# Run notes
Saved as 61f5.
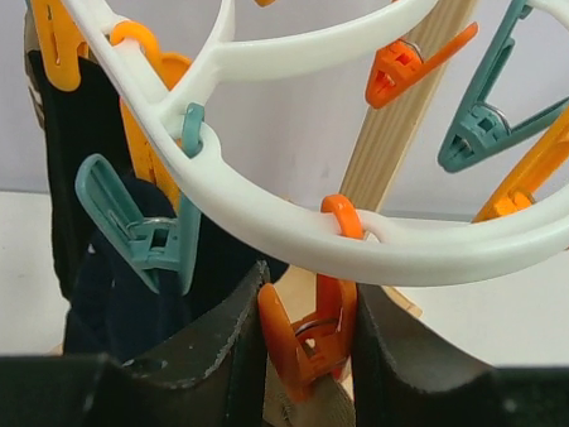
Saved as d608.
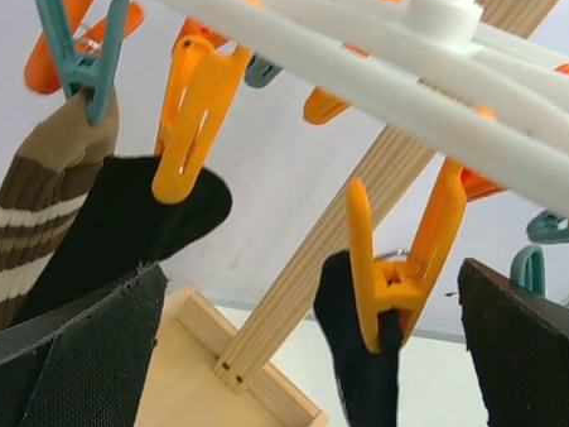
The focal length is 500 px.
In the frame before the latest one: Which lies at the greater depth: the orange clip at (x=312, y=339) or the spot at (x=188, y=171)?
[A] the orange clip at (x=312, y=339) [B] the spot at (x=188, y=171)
A
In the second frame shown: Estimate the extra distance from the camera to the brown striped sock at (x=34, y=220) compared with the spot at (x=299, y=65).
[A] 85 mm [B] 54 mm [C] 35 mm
A
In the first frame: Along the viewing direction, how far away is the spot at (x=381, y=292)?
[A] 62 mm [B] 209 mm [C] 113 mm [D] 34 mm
C
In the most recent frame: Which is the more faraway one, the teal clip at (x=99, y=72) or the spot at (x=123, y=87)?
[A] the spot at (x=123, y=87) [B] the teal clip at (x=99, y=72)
A
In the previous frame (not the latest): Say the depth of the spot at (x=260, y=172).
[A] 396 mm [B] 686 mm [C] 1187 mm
B
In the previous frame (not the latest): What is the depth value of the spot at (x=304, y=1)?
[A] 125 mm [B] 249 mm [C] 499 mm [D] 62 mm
C
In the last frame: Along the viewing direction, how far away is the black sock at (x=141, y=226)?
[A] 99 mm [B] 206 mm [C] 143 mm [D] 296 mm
B
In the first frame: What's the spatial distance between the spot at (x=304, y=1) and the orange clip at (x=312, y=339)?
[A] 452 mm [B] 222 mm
A
